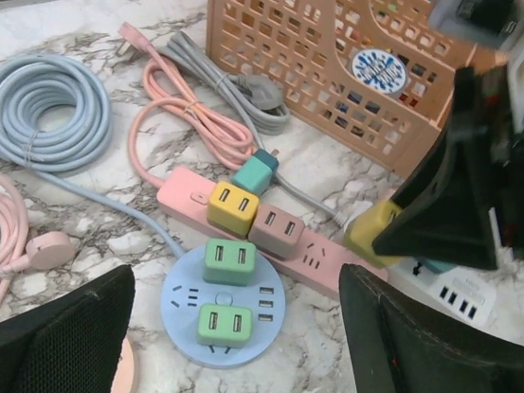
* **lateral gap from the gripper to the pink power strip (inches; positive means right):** 2.4
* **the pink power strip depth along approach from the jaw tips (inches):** 5.0
